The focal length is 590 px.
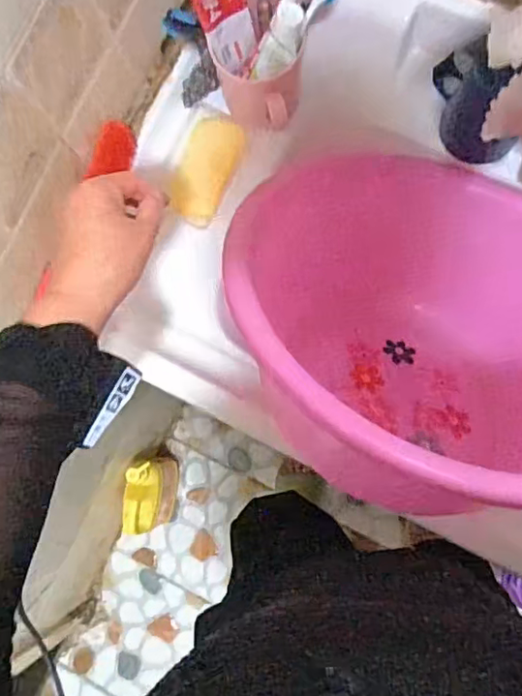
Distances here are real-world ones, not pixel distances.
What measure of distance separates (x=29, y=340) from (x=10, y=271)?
0.231 meters

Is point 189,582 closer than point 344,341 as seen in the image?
No

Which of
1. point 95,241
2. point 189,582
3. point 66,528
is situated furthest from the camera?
point 189,582

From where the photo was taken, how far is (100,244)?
383mm

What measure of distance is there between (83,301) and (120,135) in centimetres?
30.4

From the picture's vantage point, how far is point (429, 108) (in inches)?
24.55

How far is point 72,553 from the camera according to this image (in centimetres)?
109.7

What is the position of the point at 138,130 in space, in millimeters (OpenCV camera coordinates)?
(-129, -227, 624)

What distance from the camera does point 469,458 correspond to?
1.808 ft

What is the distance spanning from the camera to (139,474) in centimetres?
114.8

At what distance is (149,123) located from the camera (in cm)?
62.3

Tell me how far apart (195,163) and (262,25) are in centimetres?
14.6

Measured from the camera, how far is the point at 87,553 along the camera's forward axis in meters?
1.188

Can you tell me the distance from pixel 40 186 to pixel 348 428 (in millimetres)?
367

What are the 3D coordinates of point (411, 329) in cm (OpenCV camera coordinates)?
(16.8, -2.0, 65.9)

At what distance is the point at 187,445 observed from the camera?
133.4 cm

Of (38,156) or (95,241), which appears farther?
(38,156)

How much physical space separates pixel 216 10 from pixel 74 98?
147 millimetres

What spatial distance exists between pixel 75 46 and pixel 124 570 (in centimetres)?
115.2

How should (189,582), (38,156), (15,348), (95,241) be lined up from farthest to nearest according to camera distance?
(189,582) > (38,156) > (95,241) > (15,348)

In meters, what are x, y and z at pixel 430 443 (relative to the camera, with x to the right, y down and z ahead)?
(0.165, 0.094, 0.569)

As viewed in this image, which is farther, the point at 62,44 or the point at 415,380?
the point at 415,380

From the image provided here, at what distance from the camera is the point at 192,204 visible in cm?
63.3
